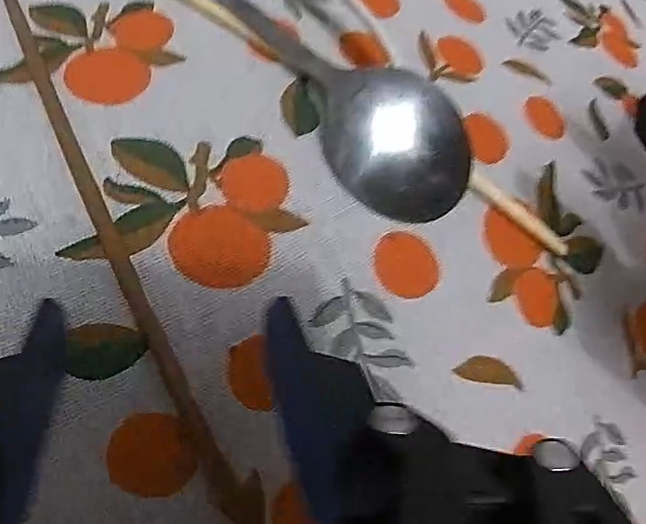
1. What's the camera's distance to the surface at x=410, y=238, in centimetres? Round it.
It's about 17 cm away.
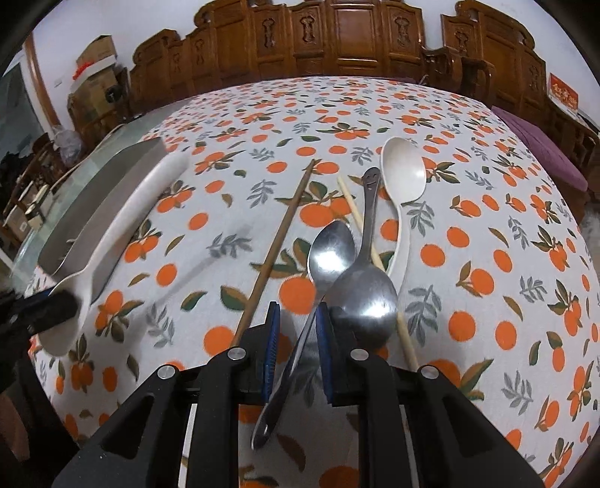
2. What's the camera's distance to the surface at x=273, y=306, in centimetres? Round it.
It's about 12 cm away.
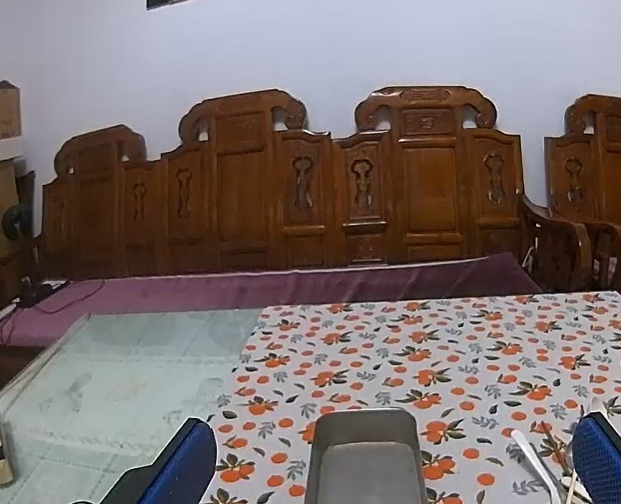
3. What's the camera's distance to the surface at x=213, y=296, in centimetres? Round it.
It's about 143 cm away.
